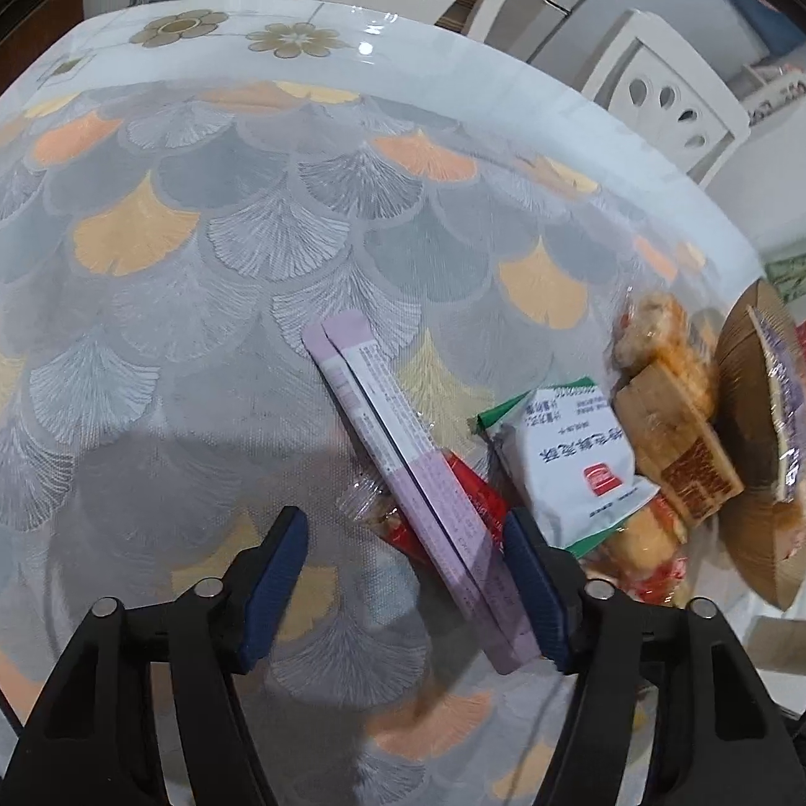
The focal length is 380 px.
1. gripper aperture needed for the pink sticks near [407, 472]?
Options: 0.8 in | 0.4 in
0.8 in
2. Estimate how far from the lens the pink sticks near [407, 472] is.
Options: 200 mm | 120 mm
120 mm
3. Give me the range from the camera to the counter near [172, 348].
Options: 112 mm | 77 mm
112 mm
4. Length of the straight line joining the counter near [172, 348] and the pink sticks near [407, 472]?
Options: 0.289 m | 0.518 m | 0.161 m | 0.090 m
0.090 m
